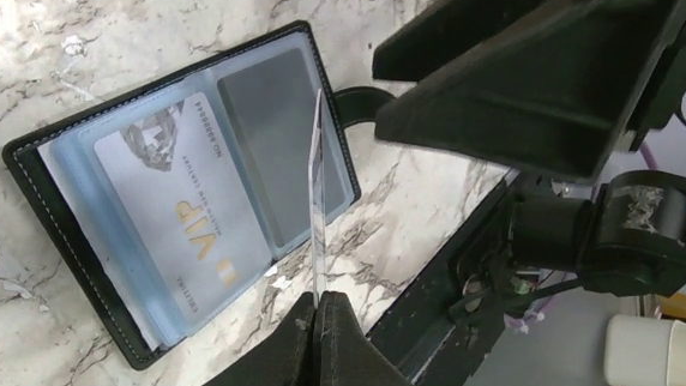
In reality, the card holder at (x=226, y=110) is 9.8 cm wide.
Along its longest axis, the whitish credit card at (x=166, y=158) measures 8.4 cm.
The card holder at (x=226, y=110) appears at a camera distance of 22.6 cm.
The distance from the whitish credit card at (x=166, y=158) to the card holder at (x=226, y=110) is 3.6 cm.
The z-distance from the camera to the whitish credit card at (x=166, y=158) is 20.7 cm.
